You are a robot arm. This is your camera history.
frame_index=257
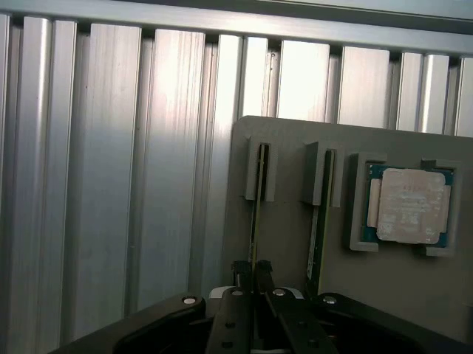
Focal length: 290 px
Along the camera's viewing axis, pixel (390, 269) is 18 centimeters out.
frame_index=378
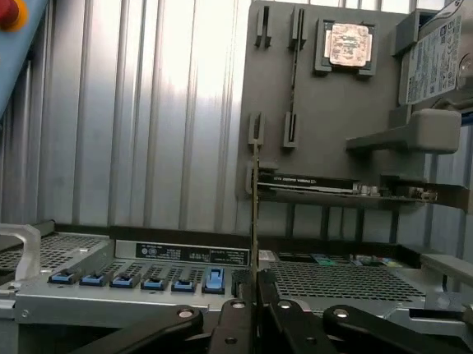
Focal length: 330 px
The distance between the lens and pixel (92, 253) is 29 centimeters.
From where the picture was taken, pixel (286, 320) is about 10 centimeters away.
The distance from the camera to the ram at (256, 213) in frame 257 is 16 centimeters.
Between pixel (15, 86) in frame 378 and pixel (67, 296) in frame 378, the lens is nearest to pixel (67, 296) in frame 378.
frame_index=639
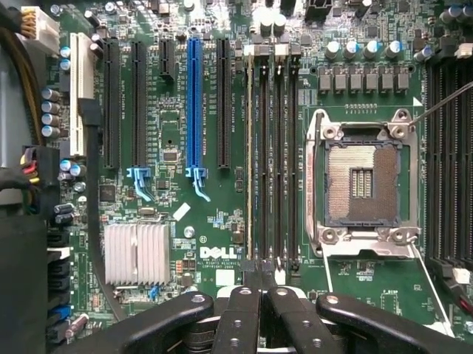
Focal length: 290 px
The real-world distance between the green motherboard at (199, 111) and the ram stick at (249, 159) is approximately 6 centimeters.
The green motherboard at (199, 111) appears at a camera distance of 21 centimeters.
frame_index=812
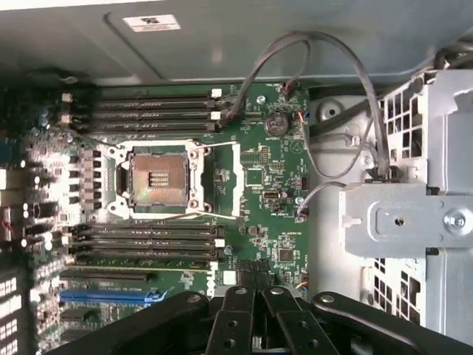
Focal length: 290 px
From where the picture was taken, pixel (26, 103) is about 30 centimeters away.
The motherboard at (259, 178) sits 28 centimeters from the camera.
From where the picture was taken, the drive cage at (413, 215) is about 19 centimeters away.
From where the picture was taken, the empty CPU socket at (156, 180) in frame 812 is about 28 centimeters away.
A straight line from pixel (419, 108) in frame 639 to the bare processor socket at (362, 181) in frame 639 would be 6 centimeters long.
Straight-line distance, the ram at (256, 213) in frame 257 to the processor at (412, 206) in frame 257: 9 centimeters.
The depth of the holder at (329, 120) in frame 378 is 35 centimeters.
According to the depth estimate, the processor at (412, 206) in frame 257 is 17 centimeters from the camera.
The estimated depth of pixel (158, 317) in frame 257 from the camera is 9 centimeters.
